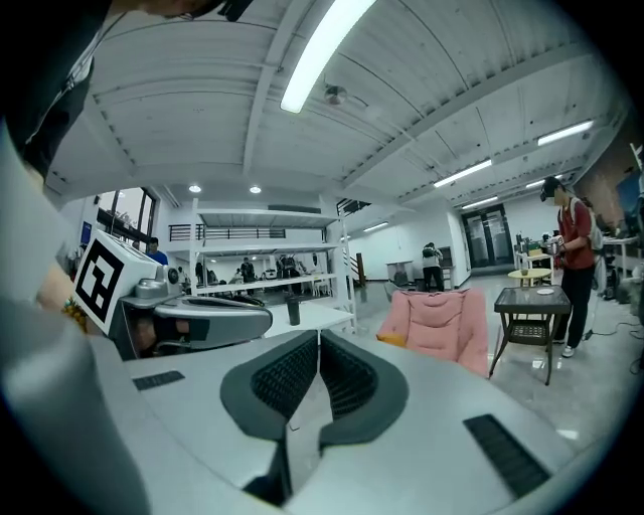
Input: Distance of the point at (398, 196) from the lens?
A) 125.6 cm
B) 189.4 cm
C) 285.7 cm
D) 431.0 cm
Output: D) 431.0 cm
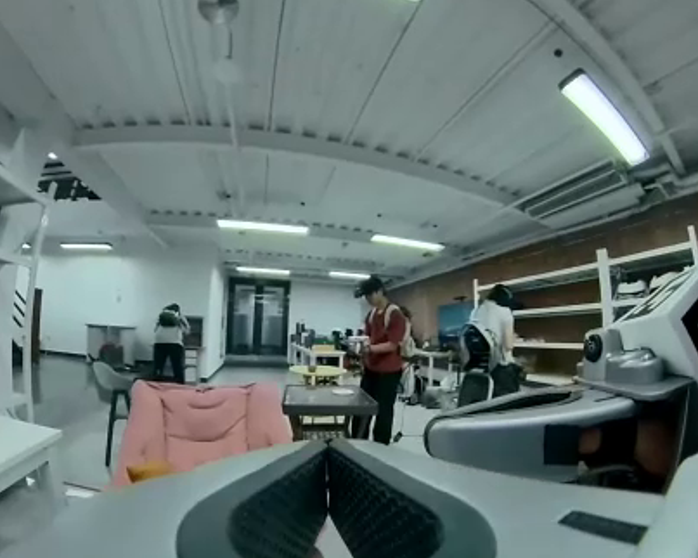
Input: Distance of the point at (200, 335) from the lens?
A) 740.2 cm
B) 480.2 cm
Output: B) 480.2 cm
